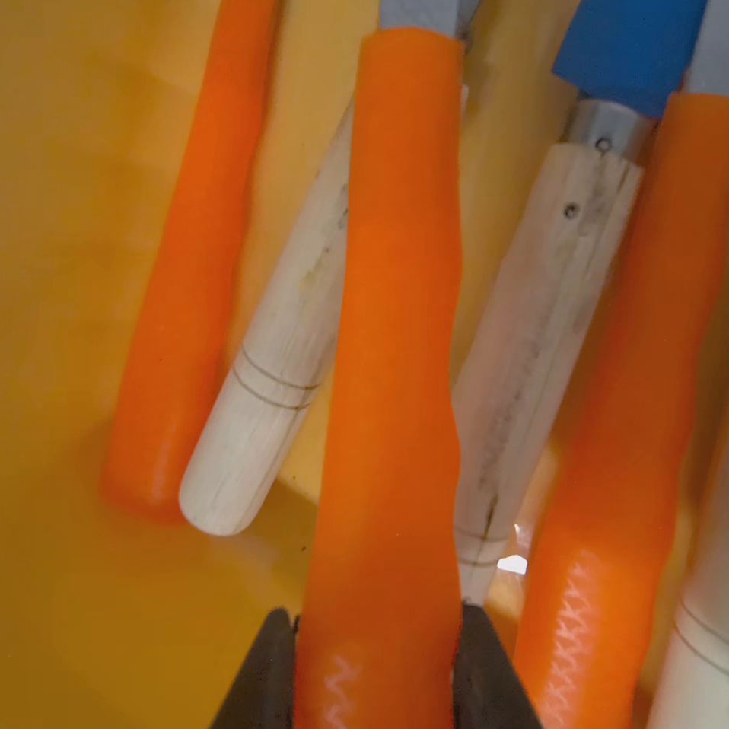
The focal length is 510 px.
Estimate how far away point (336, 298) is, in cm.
12.8
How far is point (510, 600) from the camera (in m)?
0.142
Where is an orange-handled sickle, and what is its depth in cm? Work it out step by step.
Position in the image: (171, 371)
Endpoints: (161, 237), (238, 256)
Span in pixels = √((238 − 161)² + (256 − 237)²) = 79 px
Physical span ≈ 2.2 cm
Distance = focal length × physical span ÷ span in pixels = 510 × 2.2 ÷ 79 = 14.2 cm
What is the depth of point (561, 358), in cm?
11.0
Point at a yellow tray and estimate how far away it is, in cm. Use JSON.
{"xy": [39, 89], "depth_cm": 11.9}
